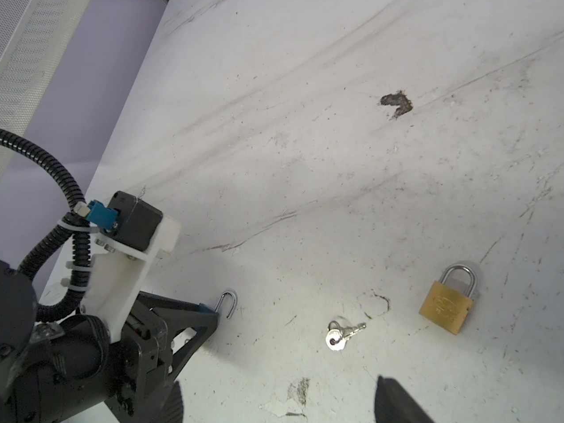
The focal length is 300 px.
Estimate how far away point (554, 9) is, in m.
0.225
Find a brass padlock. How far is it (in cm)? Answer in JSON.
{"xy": [446, 305], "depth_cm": 19.5}
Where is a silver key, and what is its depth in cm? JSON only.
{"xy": [337, 337], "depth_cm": 23.5}
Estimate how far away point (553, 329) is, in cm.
17.4
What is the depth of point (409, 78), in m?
0.273
